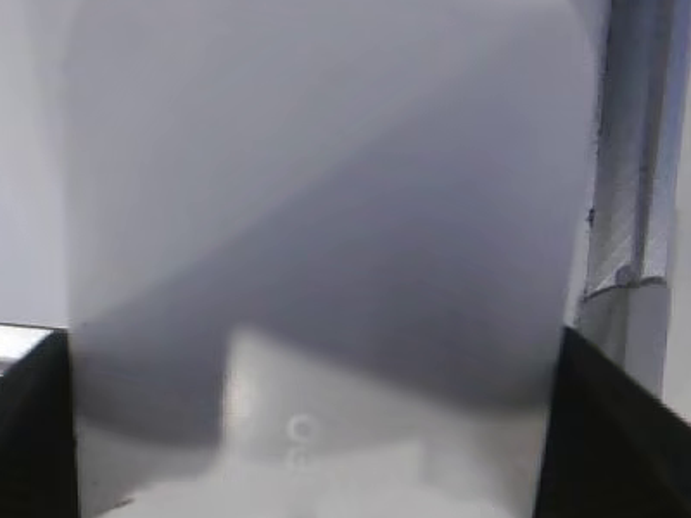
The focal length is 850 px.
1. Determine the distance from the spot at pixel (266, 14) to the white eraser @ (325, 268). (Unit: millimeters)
31 mm
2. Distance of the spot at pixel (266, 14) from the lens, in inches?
Estimated at 3.7 in.
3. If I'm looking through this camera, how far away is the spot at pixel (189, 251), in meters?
I'd say 0.101 m.
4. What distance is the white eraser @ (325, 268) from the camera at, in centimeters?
Maybe 10.2 cm.
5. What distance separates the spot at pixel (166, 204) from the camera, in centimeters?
Roughly 9.9 cm from the viewpoint.
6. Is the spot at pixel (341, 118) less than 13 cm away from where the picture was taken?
Yes
